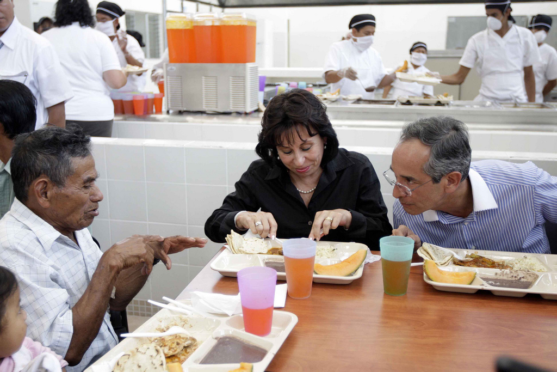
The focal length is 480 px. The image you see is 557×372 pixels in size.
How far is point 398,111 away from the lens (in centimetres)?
343

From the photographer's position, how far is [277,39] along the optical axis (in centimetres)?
932

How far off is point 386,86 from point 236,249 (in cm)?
411

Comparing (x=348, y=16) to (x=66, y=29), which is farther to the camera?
(x=348, y=16)

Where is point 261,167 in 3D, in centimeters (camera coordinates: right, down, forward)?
(-7, -8, 198)

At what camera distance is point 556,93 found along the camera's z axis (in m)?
6.32

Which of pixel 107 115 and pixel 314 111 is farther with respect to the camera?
pixel 107 115

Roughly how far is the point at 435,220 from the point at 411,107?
6.20ft

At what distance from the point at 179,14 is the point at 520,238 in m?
2.80

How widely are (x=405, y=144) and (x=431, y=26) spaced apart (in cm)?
781

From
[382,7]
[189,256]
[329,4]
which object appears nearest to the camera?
[189,256]

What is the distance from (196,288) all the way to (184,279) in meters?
1.37

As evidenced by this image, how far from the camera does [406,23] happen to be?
8742 mm

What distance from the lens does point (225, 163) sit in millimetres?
2445

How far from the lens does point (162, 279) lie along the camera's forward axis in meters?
2.72

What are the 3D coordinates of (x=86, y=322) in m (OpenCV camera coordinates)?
(-0.50, 0.35, 1.24)

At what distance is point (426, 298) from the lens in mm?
1288

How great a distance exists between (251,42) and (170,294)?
6.29ft

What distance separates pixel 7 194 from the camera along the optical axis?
181 cm

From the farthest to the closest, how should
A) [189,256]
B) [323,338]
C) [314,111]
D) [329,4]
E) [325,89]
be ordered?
[325,89] → [329,4] → [189,256] → [314,111] → [323,338]

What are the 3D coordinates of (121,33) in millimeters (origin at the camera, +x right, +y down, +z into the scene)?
(-1554, -1508, 4719)

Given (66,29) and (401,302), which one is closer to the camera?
(401,302)

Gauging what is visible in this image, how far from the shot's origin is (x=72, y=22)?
3.22 m
